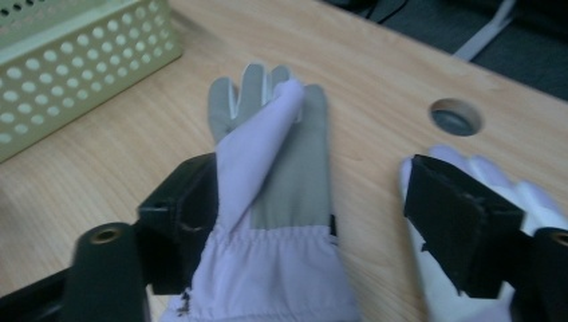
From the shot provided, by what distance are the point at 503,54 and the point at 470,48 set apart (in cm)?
14.5

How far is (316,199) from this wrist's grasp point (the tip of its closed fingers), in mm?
110

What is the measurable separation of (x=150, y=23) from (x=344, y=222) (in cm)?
27.3

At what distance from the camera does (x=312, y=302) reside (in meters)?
0.166

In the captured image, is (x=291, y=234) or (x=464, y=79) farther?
(x=464, y=79)

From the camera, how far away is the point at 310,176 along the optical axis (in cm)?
22.9

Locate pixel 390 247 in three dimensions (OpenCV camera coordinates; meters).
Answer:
(0.080, 0.065, 0.218)

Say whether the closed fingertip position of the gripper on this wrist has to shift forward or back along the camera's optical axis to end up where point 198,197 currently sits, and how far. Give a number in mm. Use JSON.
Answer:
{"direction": "back", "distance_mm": 32}

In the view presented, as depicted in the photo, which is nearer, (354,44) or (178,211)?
(178,211)

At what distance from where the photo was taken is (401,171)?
22.8cm

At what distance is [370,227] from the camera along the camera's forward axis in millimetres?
227

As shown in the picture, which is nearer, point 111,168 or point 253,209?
point 253,209

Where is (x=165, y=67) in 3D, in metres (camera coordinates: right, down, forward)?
(-0.139, -0.110, 0.343)

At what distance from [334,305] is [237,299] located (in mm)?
56

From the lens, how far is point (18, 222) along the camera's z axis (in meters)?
0.241

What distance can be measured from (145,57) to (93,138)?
103 mm

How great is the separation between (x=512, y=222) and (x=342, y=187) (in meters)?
0.187

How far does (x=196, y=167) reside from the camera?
89mm

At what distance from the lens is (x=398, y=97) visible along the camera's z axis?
305 millimetres

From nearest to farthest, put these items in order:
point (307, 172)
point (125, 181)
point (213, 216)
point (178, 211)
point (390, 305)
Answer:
1. point (178, 211)
2. point (213, 216)
3. point (390, 305)
4. point (307, 172)
5. point (125, 181)

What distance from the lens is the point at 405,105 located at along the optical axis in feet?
0.977

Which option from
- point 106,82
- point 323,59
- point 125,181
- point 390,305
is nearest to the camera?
point 390,305

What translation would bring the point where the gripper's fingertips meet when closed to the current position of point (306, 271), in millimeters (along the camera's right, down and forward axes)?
(5, 62, 67)

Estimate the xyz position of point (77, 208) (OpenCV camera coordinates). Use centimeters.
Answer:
(-17.6, 4.1, 24.6)

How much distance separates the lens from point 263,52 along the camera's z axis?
1.156 feet

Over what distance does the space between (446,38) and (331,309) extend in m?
1.619

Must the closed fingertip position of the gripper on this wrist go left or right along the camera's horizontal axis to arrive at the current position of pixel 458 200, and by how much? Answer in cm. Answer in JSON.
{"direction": "right", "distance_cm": 3.4}
